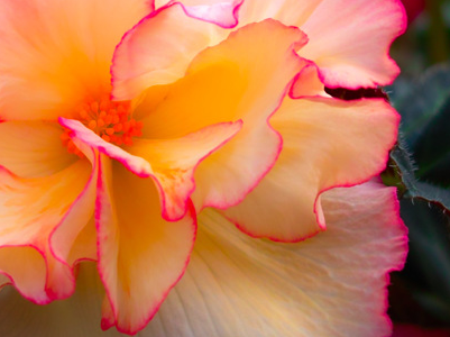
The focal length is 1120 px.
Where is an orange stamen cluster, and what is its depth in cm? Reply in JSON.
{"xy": [106, 123], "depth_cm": 21.5}
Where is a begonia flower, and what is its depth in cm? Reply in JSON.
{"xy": [120, 163], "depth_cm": 20.6}
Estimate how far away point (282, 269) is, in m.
0.201
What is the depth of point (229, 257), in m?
0.202
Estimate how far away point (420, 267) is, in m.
0.278
